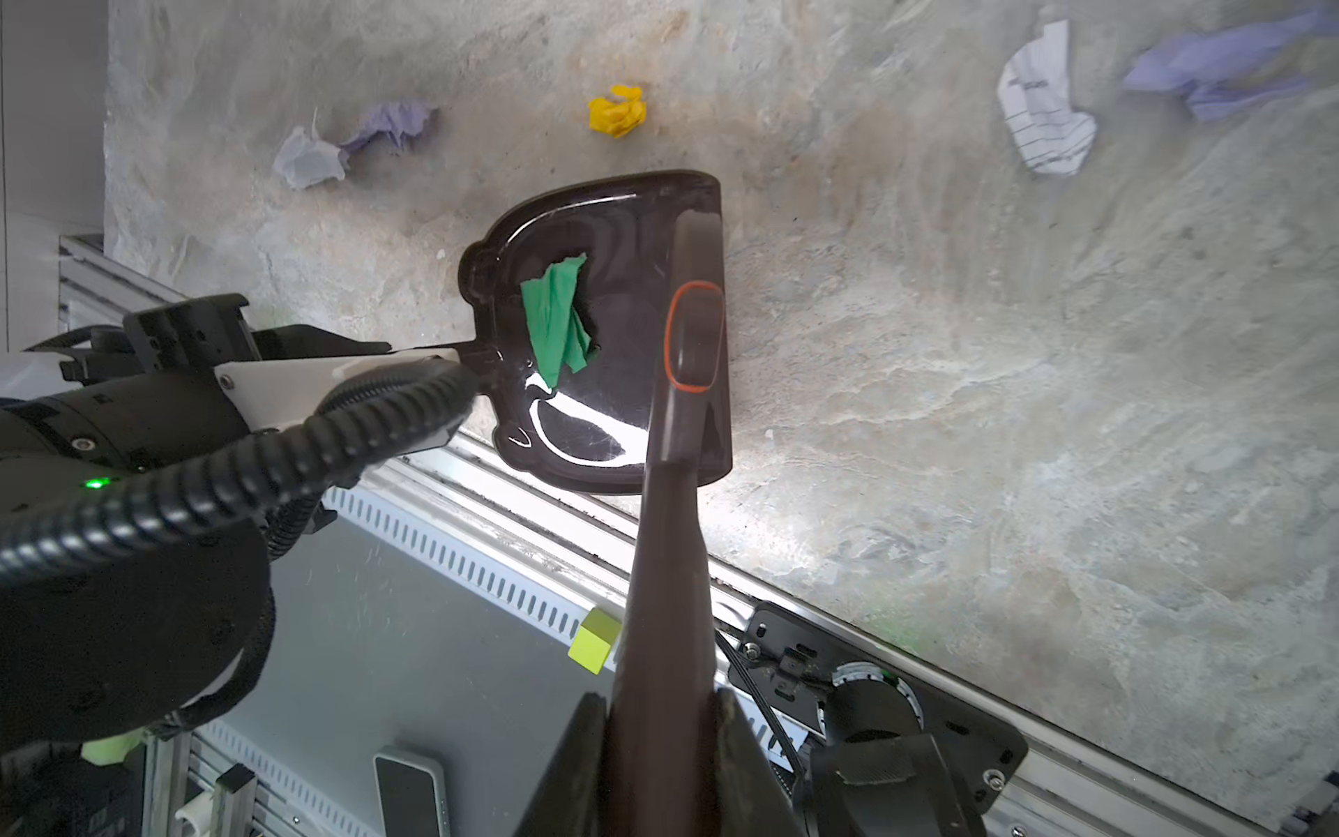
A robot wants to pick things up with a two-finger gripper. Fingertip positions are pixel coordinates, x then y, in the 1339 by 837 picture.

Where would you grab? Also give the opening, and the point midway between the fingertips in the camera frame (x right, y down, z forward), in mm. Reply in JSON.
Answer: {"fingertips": [[614, 78], [621, 152]], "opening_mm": 45, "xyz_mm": [-20, -223, 331]}

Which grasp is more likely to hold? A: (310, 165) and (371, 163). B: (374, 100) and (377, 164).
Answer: B

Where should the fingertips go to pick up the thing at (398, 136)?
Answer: [[349, 123], [351, 197]]

